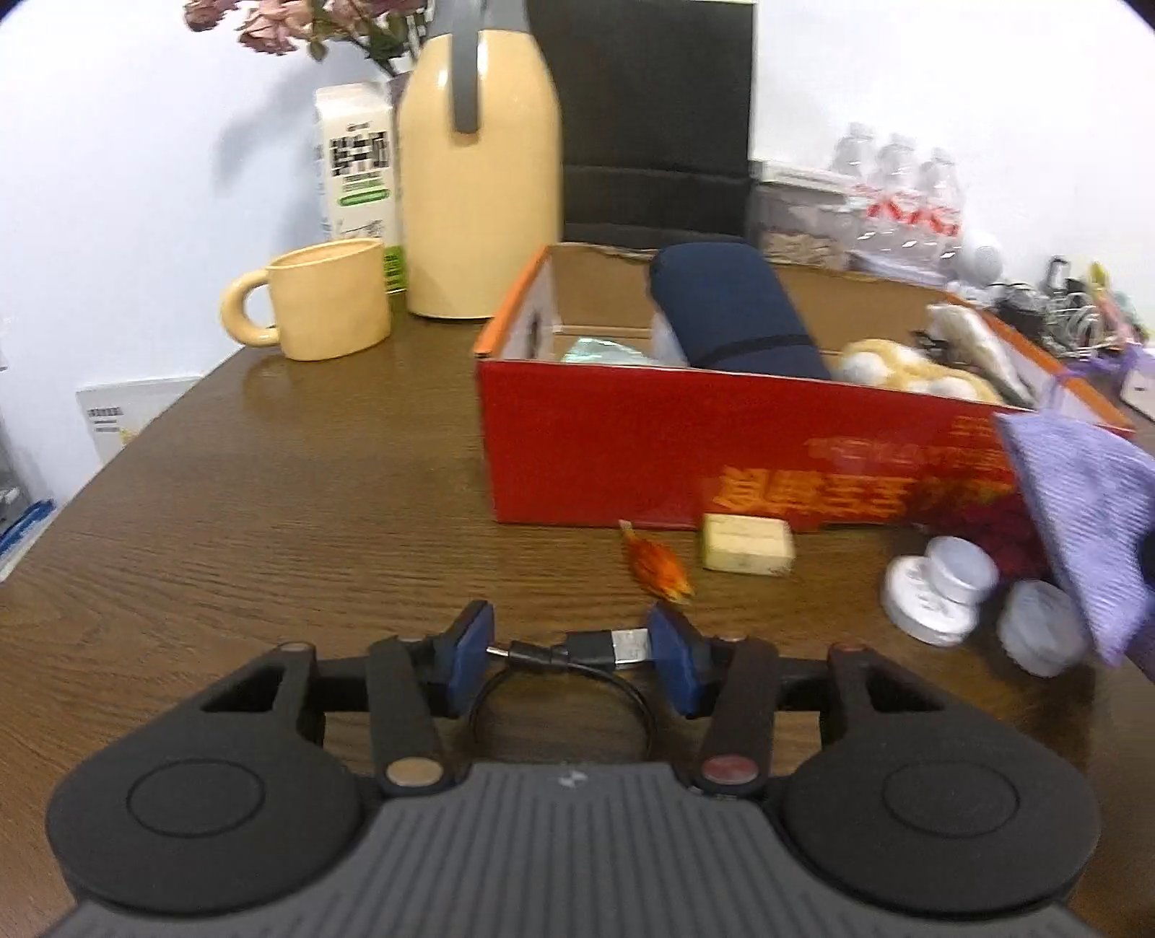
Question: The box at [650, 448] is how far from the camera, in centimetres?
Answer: 18.5cm

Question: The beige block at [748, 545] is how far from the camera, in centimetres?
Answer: 18.6cm

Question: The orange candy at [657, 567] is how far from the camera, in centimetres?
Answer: 17.9cm

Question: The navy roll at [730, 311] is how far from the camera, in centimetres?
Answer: 22.5cm

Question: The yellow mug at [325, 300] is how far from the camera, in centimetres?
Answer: 34.0cm

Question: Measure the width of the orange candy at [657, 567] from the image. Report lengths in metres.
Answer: 0.016m

